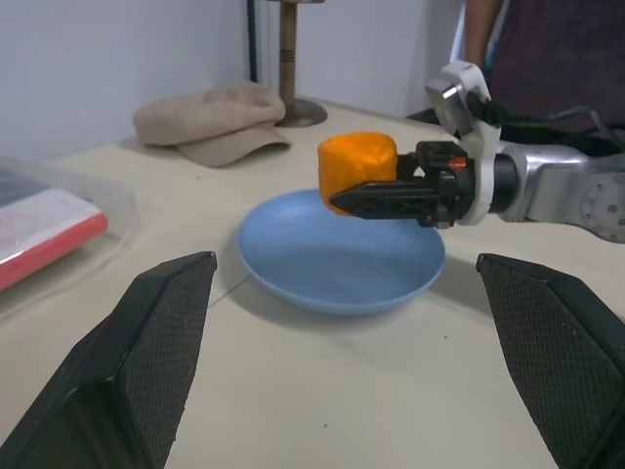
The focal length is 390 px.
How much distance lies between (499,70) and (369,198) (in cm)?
79.6

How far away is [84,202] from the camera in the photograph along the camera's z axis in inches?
14.03

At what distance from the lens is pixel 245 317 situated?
31.1 centimetres

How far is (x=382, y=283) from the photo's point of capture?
1.116ft

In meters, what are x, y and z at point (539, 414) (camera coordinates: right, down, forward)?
(0.044, 0.036, 0.075)

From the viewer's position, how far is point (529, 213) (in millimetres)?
281

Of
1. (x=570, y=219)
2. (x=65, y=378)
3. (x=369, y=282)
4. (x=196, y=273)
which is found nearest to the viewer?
(x=65, y=378)

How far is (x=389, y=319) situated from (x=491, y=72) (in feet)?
2.63

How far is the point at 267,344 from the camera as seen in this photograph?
28.9cm

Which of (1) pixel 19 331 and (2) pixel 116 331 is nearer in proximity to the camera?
(2) pixel 116 331

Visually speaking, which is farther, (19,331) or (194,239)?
(194,239)

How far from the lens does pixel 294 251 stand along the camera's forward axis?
1.232 ft

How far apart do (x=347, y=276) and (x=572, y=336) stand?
28.3 centimetres

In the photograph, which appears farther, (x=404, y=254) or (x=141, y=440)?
(x=404, y=254)

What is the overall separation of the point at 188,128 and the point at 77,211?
0.25 m

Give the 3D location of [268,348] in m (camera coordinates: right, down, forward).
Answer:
(-0.034, 0.085, 0.286)

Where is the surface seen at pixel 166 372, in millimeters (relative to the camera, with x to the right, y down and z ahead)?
(-27, 25, 70)

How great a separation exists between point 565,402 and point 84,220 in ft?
1.22

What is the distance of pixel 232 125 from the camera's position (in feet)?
1.85

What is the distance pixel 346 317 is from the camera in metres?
0.32

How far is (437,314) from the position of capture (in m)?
0.32

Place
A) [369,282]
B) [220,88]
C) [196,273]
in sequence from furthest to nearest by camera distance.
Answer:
[220,88] > [369,282] > [196,273]

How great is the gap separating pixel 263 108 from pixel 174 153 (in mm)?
153
